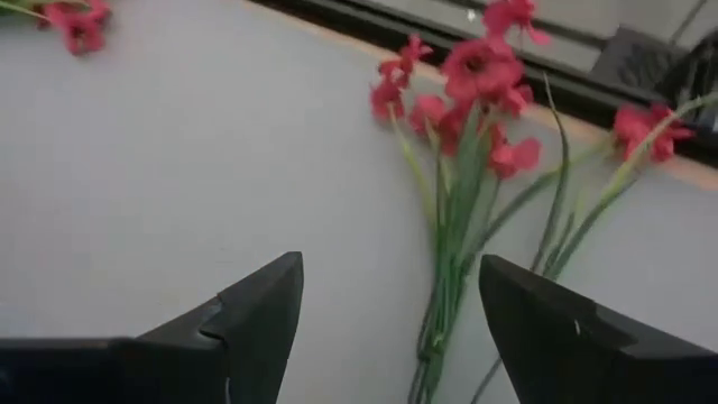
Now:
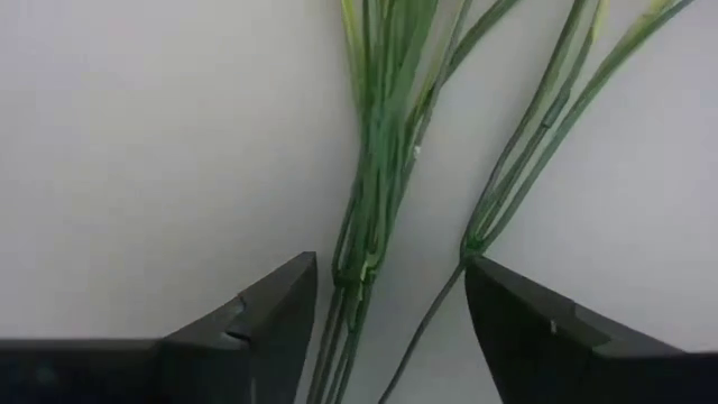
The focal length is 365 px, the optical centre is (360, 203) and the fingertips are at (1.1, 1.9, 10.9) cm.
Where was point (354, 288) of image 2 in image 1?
[431, 360]
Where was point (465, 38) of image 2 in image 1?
[490, 228]
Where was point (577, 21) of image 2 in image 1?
[559, 210]
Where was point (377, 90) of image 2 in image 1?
[444, 245]
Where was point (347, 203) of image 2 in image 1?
[424, 313]
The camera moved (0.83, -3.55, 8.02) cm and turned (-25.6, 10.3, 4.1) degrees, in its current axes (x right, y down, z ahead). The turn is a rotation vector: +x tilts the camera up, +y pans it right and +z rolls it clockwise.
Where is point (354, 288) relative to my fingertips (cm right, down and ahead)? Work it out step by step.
Same point in image 1: (431, 360)
Lens distortion: small
With the camera's turn undone = (431, 360) rotated by (25.6, -10.3, -4.1) degrees = (365, 184)
Disparity in y = 184 - 288 = -104 px
Pixels from centre = 184 - 203 = -19 px
Depth = (focal length * move down - pixels from centre * move ahead) / disparity = (365 * (-3.55) - (-19) * 8.02) / (-104) = (-1295.75 - (-152.38)) / (-104) = -1143.37 / (-104) = 11.0 cm
Right of the camera = (x - centre x) * depth / focal length = (354 - 360) * 11.0 / 365 = -0.2 cm
Down from the camera = (y - centre y) * depth / focal length = (288 - 203) * 11.0 / 365 = 2.6 cm
Offset = (right, down, depth) - fingertips = (-0.2, 2.6, 11.0) - (1.1, 1.9, 10.9) = (-1.3, 0.7, 0.1) cm
Between the fingers? yes
